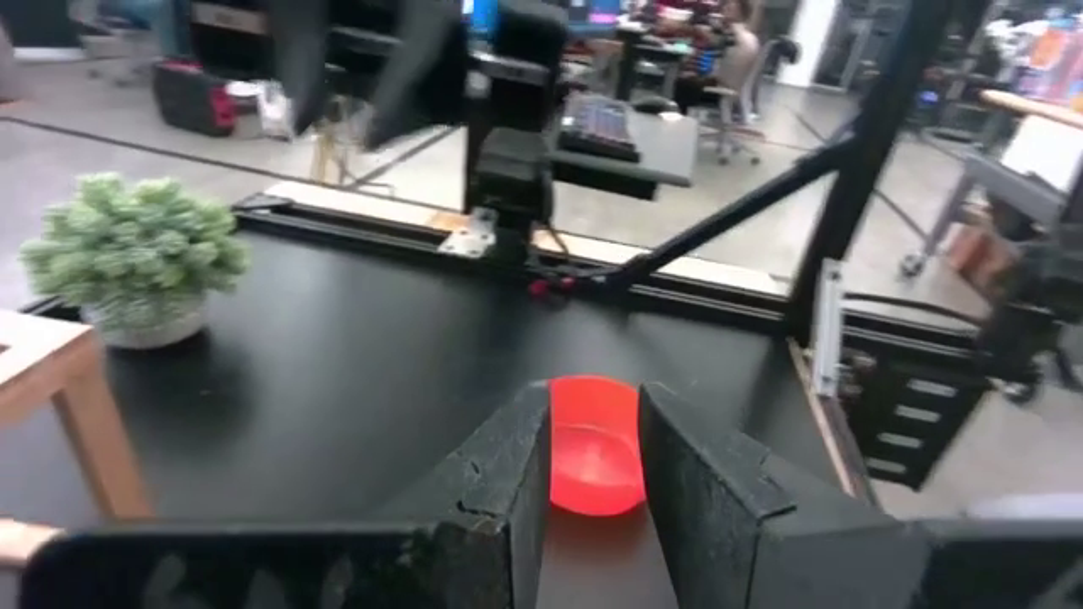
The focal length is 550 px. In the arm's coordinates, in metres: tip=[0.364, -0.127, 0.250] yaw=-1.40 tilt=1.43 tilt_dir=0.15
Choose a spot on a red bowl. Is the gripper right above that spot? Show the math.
Red bowl: pixel (591, 444)
Spot straight below the gripper: below the image
Gap right in the image ≈ 0.069 m
Gap up in the image ≈ 0.266 m
Image right, in the arm's axes = (cos(yaw), sin(yaw)) = (cos(-1.40), sin(-1.40)) = (0.170, -0.985)
Image up, in the arm's axes = (-sin(yaw), cos(yaw)) = (0.985, 0.170)
Move = gap right * image right + gap up * image up = 0.069 * (0.170, -0.985) + 0.266 * (0.985, 0.170) = (0.274, -0.023) m
Goal = tip + move = (0.364, -0.127) + (0.274, -0.023) = (0.638, -0.150) m
Distance to move = sqrt(0.274^2 + (-0.023)^2) = 0.275 m
Lined up (within 0.02 m)? 0.275 >= 0.02, so no
